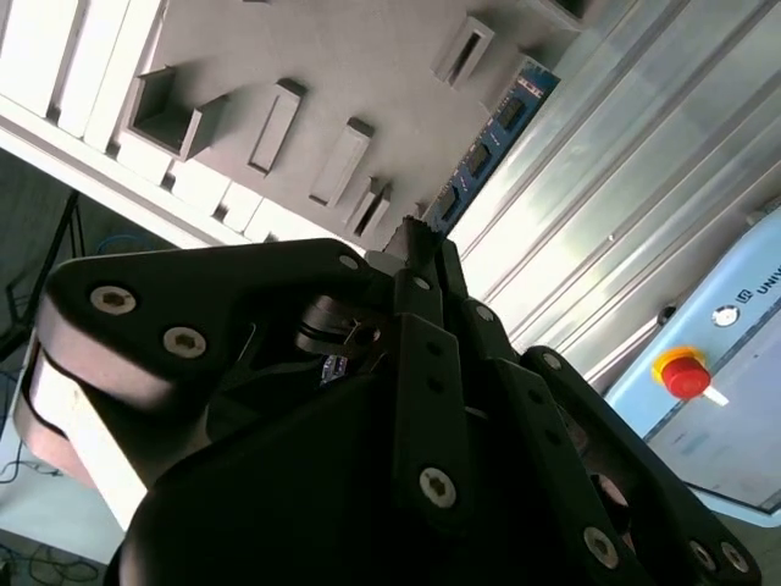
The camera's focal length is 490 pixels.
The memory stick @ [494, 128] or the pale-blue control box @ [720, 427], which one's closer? The memory stick
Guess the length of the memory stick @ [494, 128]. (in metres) Approx. 0.059 m
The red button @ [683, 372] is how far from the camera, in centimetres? Approx. 33.1 cm
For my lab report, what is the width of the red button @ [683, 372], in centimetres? Approx. 2.9 cm
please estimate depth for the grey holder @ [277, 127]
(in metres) Approx. 0.293 m
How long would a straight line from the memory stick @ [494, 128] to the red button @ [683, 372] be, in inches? Approx. 10.6 in
